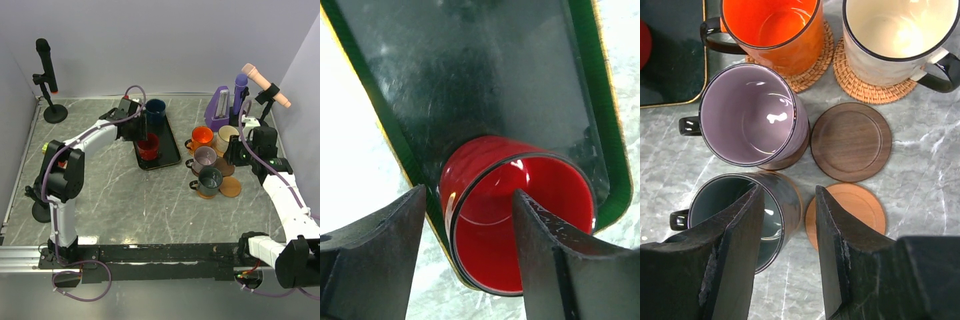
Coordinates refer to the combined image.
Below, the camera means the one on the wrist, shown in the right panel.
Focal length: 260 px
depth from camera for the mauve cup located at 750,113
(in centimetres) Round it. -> Around 31 centimetres.
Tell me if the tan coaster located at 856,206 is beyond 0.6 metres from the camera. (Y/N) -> N.
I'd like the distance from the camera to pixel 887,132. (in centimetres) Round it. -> Around 29 centimetres.
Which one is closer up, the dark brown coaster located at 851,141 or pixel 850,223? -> Pixel 850,223.
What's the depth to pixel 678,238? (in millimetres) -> Around 75 millimetres.
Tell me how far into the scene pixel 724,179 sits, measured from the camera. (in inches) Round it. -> Around 9 inches.
